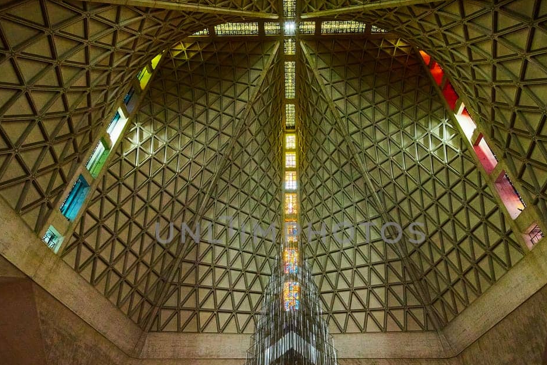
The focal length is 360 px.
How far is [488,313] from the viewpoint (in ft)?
48.9

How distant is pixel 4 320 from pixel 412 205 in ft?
57.5

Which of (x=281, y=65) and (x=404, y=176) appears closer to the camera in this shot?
(x=404, y=176)

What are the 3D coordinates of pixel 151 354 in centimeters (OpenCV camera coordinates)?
(-634, 904, 1823)

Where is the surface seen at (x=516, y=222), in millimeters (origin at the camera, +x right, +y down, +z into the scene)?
(9166, 1550, 13265)

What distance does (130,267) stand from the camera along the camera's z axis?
1682 cm

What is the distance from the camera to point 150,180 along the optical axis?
17170 millimetres

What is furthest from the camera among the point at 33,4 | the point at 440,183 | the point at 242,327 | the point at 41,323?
the point at 242,327

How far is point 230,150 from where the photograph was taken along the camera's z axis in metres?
20.2

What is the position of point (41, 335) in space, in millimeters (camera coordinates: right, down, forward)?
(-8272, 5532, 12775)

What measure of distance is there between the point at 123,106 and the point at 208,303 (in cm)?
1103

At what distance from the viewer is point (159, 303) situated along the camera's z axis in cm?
1914

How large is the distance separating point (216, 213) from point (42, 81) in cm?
1107

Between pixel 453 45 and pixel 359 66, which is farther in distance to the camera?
pixel 359 66

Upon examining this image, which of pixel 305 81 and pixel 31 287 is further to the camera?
pixel 305 81

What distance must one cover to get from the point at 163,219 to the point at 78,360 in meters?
7.03

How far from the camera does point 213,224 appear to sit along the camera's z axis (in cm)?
2056

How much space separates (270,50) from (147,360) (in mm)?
17630

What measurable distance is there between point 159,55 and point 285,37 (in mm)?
6859

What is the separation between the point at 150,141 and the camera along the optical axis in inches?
681

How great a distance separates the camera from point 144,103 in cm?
1767

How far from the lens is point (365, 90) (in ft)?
66.1

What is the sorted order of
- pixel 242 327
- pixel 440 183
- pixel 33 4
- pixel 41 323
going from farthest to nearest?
1. pixel 242 327
2. pixel 440 183
3. pixel 41 323
4. pixel 33 4
